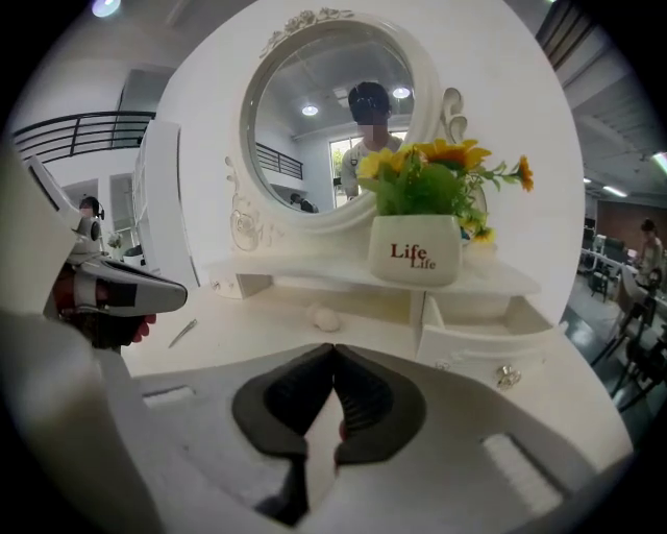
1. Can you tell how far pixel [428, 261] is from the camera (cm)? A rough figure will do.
around 15 cm
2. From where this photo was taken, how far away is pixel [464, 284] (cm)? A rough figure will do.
around 15 cm
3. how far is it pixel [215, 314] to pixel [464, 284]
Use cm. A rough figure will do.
around 46 cm
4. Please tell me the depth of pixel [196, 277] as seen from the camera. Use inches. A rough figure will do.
around 40 in
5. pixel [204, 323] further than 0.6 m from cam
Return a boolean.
false
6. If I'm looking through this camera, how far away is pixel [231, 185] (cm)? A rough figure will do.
around 40 cm
